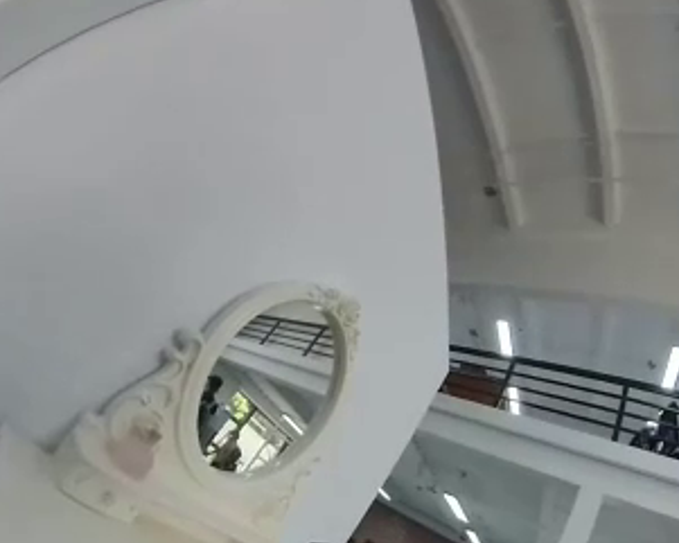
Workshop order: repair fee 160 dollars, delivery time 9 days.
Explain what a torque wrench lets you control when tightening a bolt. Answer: It lets you control how much turning force is applied to the bolt.
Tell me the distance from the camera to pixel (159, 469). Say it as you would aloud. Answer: Two feet
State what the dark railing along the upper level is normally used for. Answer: Keeping people from falling
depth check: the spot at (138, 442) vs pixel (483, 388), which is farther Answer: Pixel (483, 388)
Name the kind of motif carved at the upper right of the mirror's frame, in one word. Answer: Floral
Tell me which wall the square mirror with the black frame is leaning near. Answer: The mirror is oval with a cream frame.
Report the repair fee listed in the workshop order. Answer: The repair fee is 160 dollars.
